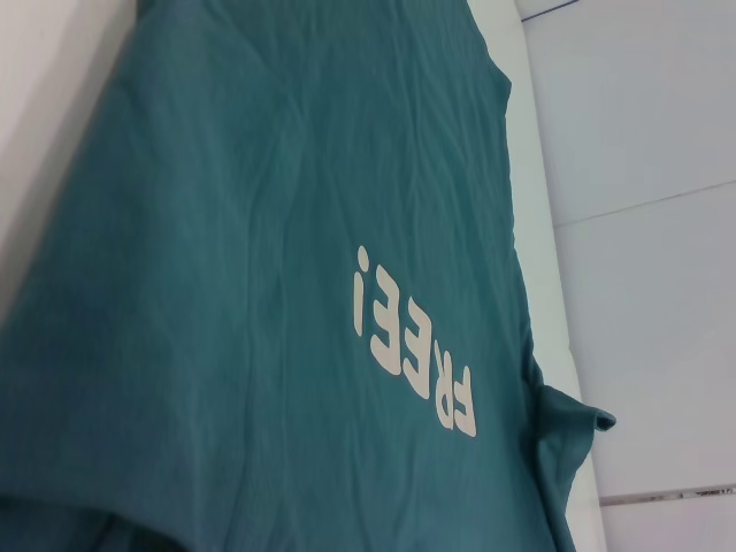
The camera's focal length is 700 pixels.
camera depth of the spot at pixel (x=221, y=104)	242mm.
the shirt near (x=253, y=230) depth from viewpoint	249mm.
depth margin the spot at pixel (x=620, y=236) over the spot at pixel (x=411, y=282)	542mm.
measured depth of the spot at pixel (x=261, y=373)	229mm.
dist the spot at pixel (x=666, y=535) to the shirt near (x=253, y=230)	729mm.
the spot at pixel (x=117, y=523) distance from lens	151mm.
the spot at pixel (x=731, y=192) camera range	893mm.
